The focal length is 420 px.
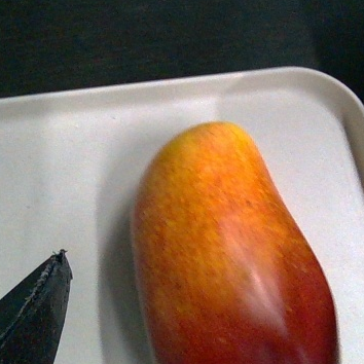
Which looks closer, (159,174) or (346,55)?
(159,174)

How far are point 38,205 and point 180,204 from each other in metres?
0.089

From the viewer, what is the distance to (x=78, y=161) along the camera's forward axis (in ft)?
0.647

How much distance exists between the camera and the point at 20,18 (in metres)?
0.239

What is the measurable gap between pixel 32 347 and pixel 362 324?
128 mm

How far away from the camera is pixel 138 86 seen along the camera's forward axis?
0.671ft

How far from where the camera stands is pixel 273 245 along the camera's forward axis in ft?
0.400

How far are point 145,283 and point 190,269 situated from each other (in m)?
0.017

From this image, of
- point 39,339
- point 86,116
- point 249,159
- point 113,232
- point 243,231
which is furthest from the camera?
point 86,116

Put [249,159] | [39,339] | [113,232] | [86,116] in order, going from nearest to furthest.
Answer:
[39,339]
[249,159]
[113,232]
[86,116]

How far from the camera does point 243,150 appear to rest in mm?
144

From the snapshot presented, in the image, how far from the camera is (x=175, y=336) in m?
0.115

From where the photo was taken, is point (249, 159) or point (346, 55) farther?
point (346, 55)

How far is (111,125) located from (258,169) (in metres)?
0.089

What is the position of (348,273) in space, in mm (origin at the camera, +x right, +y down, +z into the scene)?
(69, 38, 169)

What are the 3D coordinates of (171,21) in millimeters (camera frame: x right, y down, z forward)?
(-6, -92, 233)

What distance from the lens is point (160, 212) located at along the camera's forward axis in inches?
5.11

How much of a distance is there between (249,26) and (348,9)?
0.059 metres

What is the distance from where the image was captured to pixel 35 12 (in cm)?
24.0

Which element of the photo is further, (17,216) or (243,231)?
(17,216)

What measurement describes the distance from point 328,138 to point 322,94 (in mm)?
24

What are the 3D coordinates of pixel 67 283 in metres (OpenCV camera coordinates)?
(-0.029, 0.025, 0.105)

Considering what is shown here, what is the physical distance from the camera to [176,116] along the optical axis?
0.668ft
